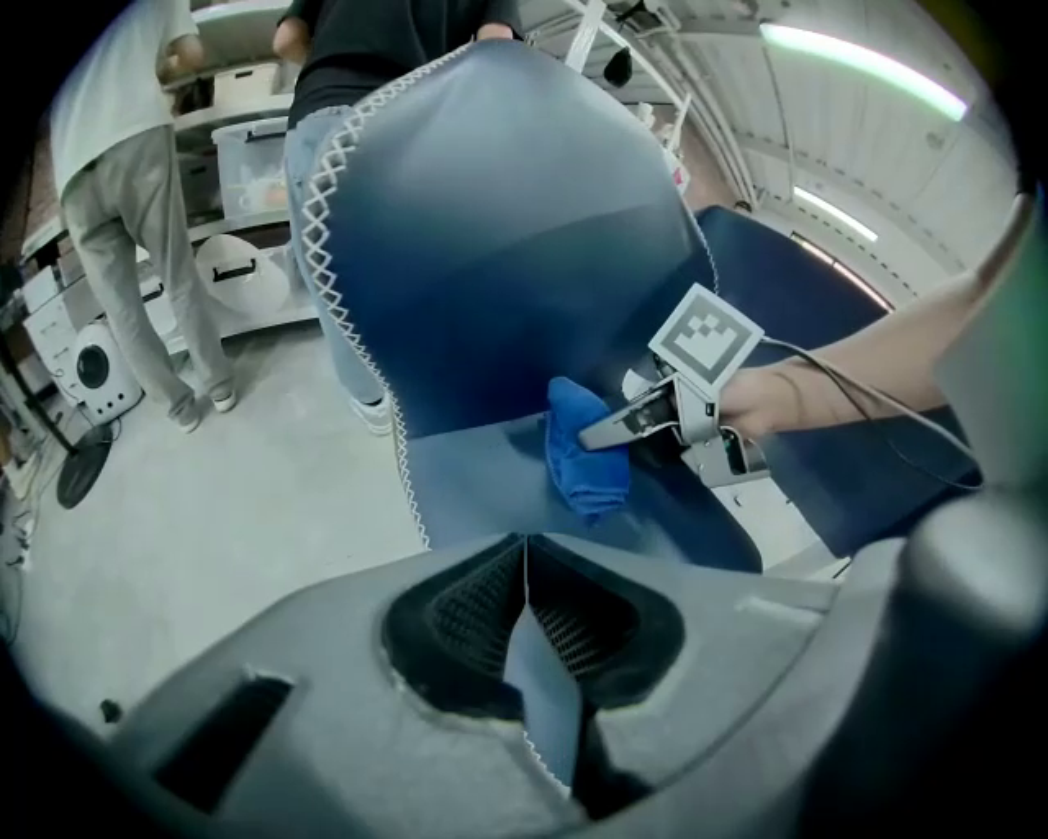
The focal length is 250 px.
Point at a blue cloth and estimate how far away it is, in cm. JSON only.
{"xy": [591, 482], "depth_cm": 25.7}
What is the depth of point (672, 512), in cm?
28.4
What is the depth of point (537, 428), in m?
0.298
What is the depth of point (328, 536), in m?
0.501
